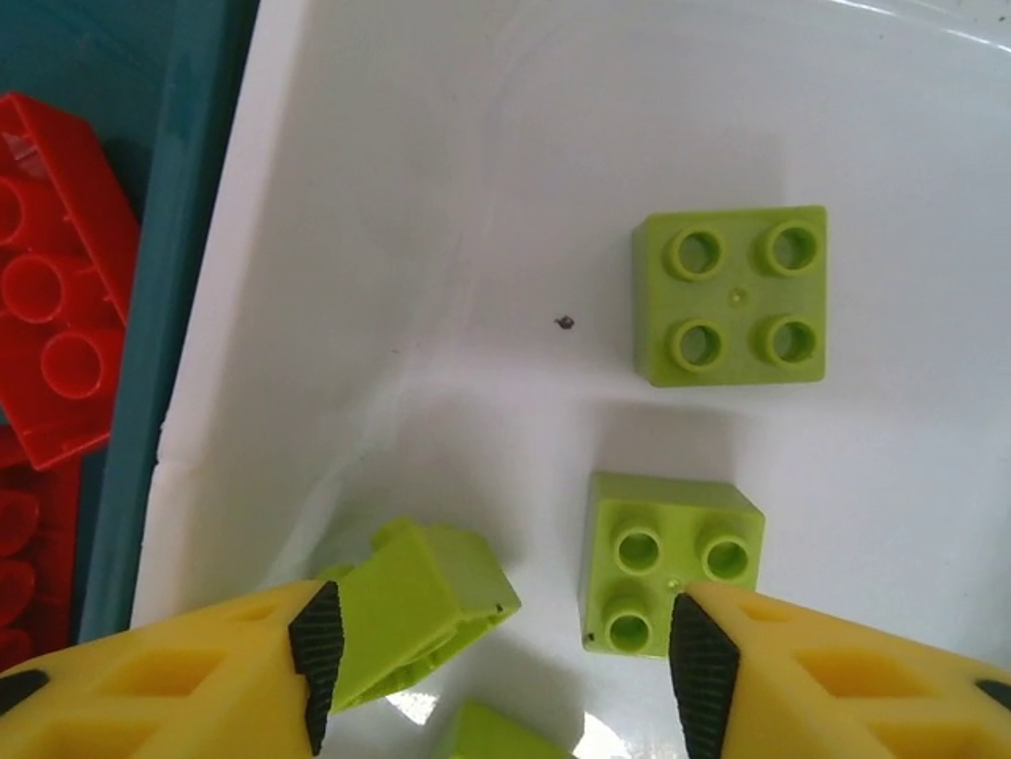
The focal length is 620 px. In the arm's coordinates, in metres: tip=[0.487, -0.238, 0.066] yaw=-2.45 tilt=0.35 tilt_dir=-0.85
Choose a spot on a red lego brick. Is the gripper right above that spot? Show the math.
Red lego brick: at (68, 225)
Spot straight below the gripper: (510, 518)
Error right in the picture: about -0.083 m
Error up in the picture: about 0.064 m
Picture right, in the arm's axes = (cos(yaw), sin(yaw)) = (cos(-2.45), sin(-2.45)) = (-0.770, -0.638)
Picture up, in the arm's axes = (-sin(yaw), cos(yaw)) = (0.638, -0.770)
Move = error right * picture right + error up * picture up = -0.083 * (-0.770, -0.638) + 0.064 * (0.638, -0.770) = (0.105, 0.004) m
Target = tip + move = (0.487, -0.238) + (0.105, 0.004) = (0.592, -0.234) m
Length of the move = sqrt(0.105^2 + 0.004^2) = 0.105 m
Lined up (within 0.02 m)? 0.105 >= 0.02, so no
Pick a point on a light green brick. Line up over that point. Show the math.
Light green brick: at (433, 589)
Spot straight below the gripper: (510, 518)
Error right in the picture: about -0.012 m
Error up in the picture: about -0.002 m
Picture right, in the arm's axes = (cos(yaw), sin(yaw)) = (cos(-2.45), sin(-2.45)) = (-0.770, -0.638)
Picture up, in the arm's axes = (-sin(yaw), cos(yaw)) = (0.638, -0.770)
Move = error right * picture right + error up * picture up = -0.012 * (-0.770, -0.638) + (-0.002) * (0.638, -0.770) = (0.008, 0.009) m
Target = tip + move = (0.487, -0.238) + (0.008, 0.009) = (0.495, -0.229) m
Length of the move = sqrt(0.008^2 + 0.009^2) = 0.012 m
Lined up to begin with (within 0.02 m)? 0.012 < 0.02, so yes
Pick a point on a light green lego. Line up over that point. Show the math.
Light green lego: at (732, 285)
Spot straight below the gripper: (510, 518)
Error right in the picture: about 0.042 m
Error up in the picture: about 0.049 m
Picture right, in the arm's axes = (cos(yaw), sin(yaw)) = (cos(-2.45), sin(-2.45)) = (-0.770, -0.638)
Picture up, in the arm's axes = (-sin(yaw), cos(yaw)) = (0.638, -0.770)
Move = error right * picture right + error up * picture up = 0.042 * (-0.770, -0.638) + 0.049 * (0.638, -0.770) = (-0.001, -0.065) m
Target = tip + move = (0.487, -0.238) + (-0.001, -0.065) = (0.486, -0.303) m
Length of the move = sqrt((-0.001)^2 + (-0.065)^2) = 0.065 m
Lined up to begin with (within 0.02 m)? 0.065 >= 0.02, so no
